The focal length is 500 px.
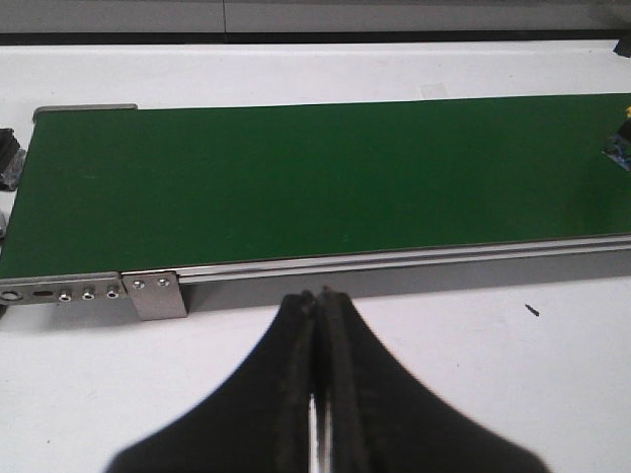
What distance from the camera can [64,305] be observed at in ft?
1.24

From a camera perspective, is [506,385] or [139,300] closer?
[139,300]

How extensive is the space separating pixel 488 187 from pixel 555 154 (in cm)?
7.4

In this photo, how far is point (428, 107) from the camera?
426 millimetres

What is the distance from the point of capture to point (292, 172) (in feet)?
1.23

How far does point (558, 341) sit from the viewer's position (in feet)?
1.29

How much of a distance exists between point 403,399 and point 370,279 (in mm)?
339

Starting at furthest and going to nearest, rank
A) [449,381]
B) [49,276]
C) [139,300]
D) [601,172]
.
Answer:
1. [601,172]
2. [449,381]
3. [139,300]
4. [49,276]

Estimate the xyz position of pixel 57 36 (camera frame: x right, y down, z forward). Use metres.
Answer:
(-0.278, -0.215, 0.528)

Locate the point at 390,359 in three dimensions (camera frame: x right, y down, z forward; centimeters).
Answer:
(1.3, 2.1, 8.7)

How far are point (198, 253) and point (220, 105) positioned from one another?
0.22 metres

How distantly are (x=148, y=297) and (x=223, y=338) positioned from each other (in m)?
0.07

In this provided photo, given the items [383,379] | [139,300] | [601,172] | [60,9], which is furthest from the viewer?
[60,9]

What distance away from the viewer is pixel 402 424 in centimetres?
6.9

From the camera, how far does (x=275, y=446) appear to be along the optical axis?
64mm

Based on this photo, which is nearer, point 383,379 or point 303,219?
point 383,379

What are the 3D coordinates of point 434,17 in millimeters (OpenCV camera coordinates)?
(138, -255, 570)

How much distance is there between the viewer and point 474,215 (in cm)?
36.6

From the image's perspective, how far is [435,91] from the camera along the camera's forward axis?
0.54 m

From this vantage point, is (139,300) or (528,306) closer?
(139,300)

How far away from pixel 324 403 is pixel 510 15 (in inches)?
24.08

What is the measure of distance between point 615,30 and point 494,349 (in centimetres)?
48.5

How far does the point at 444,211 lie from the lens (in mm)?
367
